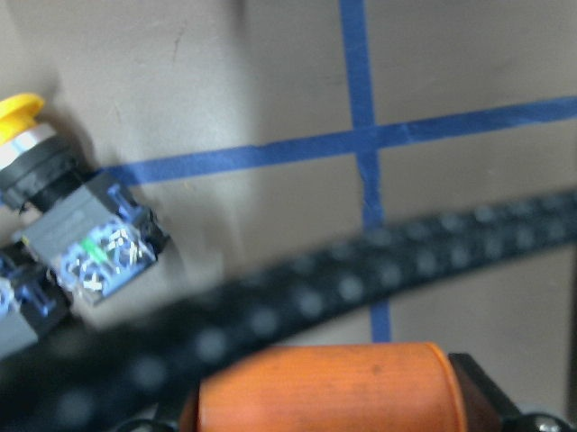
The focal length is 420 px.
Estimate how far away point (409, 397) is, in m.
0.121
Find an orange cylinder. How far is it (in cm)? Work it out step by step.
Pixel: (395, 387)
Endpoints: (201, 387), (458, 387)
Apparent size = 458 - 201 = 257 px
True size: about 7.8 cm
Depth = focal length * true size / apparent size = 420 * 7.8 / 257 = 12.7 cm
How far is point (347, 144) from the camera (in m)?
0.182
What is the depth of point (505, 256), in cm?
19.8
